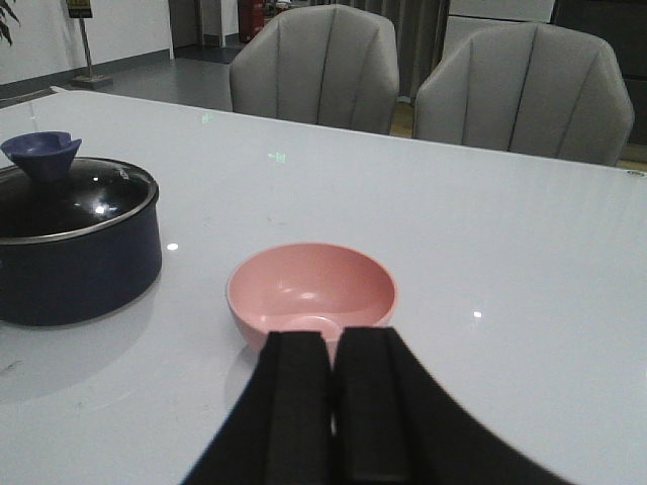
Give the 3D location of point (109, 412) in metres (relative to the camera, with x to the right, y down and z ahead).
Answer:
(-0.148, 0.127, 0.353)

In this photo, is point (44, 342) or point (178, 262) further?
point (178, 262)

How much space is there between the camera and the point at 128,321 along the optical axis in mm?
439

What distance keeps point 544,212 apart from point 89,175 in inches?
21.73

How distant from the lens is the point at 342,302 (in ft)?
1.484

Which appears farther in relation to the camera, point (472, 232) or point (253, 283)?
point (472, 232)

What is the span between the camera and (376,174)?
761 millimetres

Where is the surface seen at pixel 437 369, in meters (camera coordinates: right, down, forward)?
(0.094, 0.111, 0.402)

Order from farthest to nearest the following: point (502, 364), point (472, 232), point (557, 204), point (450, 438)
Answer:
point (557, 204) → point (472, 232) → point (502, 364) → point (450, 438)

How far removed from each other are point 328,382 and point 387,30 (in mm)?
1364

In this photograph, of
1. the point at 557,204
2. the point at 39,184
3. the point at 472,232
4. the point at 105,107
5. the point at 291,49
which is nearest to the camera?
the point at 39,184

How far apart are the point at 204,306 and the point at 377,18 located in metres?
1.141

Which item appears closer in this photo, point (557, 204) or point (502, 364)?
point (502, 364)

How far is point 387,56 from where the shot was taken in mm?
1288

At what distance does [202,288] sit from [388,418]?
16.47 inches

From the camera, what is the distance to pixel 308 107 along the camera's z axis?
144.3 cm

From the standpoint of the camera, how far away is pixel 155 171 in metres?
0.736

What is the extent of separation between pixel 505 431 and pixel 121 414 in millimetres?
269

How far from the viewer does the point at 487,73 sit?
4.061 ft

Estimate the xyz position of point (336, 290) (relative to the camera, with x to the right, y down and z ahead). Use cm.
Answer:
(1.5, 5.4, 45.7)

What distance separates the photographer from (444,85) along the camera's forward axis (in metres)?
1.218

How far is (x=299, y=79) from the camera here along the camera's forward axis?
4.648ft

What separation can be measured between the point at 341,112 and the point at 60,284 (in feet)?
3.602
